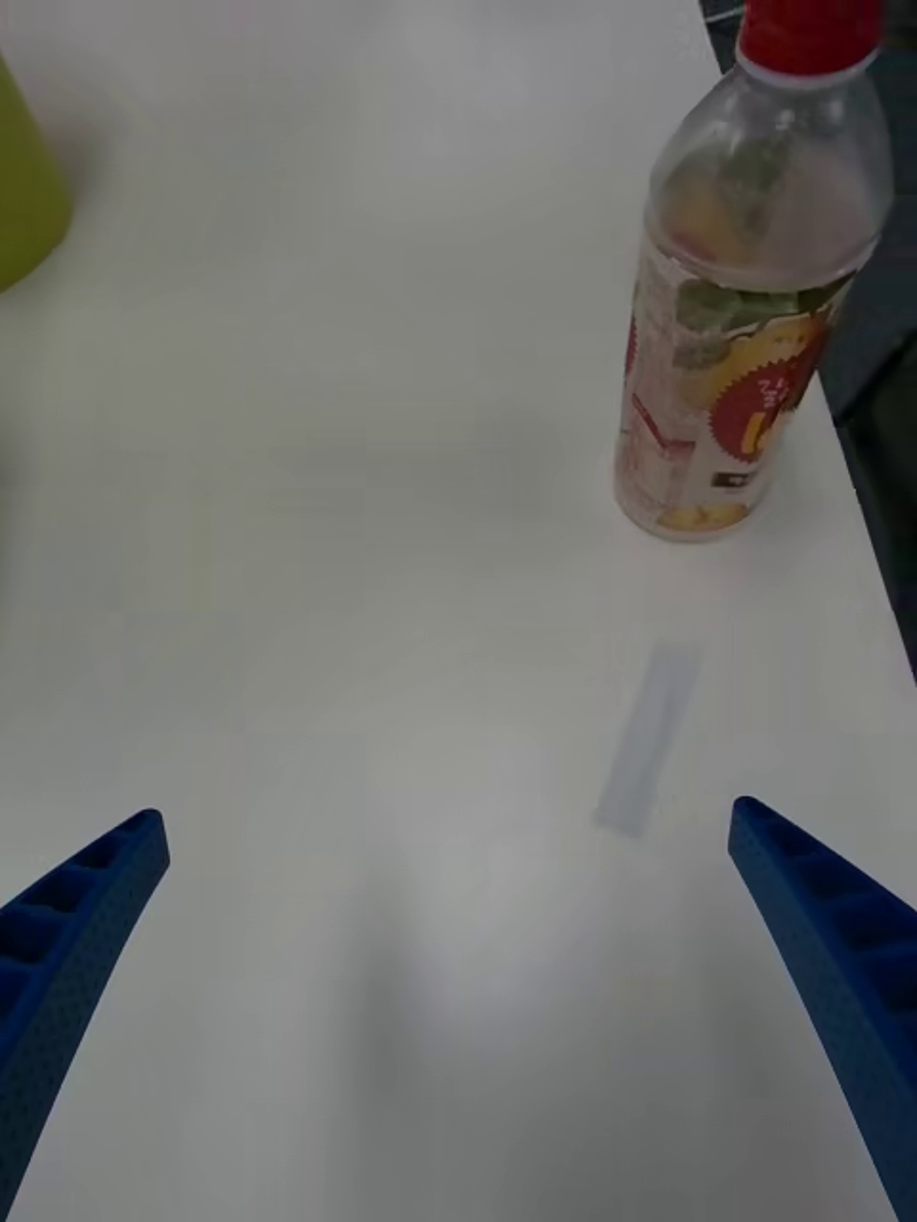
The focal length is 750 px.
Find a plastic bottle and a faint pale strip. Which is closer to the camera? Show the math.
Plastic bottle: pixel (742, 308), depth ≈ 21.7 cm
Faint pale strip: pixel (644, 736), depth ≈ 30.5 cm
Depths: 21.7 < 30.5
Closer: plastic bottle
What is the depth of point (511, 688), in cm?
32.0
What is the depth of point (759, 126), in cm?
18.8
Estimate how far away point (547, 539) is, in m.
0.348
